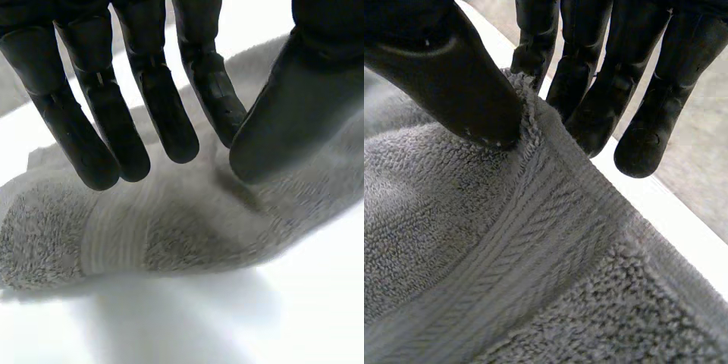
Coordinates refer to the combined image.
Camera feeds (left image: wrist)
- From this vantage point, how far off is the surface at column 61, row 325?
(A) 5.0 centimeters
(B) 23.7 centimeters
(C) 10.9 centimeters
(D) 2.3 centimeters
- B
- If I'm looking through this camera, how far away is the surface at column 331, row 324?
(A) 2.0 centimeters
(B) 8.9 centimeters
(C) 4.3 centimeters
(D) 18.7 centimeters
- D
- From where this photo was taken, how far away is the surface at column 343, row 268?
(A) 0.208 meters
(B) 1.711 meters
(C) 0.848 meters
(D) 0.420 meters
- A
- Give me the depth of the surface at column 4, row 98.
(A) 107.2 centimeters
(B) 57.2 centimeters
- B
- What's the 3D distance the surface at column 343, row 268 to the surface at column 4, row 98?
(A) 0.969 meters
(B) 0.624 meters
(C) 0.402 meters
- B
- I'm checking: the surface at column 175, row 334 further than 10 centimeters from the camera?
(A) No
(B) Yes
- B
